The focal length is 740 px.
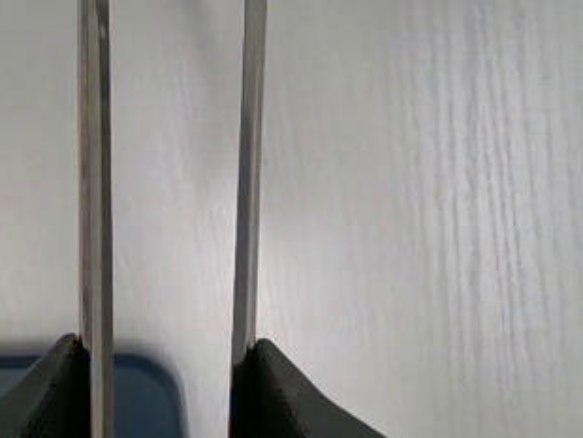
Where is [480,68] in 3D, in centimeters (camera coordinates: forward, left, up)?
(25.1, -6.0, 4.8)

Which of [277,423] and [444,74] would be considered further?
[444,74]

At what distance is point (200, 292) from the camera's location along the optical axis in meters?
0.28

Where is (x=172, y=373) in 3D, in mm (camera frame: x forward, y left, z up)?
(285, 47, -61)

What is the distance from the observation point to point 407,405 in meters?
0.29

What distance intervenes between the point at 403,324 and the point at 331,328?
0.085 ft

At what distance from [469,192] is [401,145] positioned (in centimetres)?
2.9

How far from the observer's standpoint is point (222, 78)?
252 mm

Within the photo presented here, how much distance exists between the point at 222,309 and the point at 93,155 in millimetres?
75

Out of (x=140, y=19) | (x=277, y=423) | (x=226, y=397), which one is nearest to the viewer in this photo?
(x=277, y=423)

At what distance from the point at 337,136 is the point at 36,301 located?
0.428ft

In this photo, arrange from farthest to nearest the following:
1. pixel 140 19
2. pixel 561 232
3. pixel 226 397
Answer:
pixel 226 397
pixel 561 232
pixel 140 19

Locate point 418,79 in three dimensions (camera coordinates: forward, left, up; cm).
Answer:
(25.2, -4.0, 4.5)

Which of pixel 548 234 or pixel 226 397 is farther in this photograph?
pixel 226 397

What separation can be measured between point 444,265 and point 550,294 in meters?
0.04

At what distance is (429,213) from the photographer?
10.44 inches

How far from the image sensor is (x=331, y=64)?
251 mm

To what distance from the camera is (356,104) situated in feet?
0.83

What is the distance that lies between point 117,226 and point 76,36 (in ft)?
0.23

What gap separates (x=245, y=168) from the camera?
0.26 meters

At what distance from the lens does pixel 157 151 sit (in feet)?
0.85

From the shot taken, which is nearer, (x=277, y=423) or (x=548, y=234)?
(x=277, y=423)

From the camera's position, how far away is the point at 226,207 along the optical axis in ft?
0.87
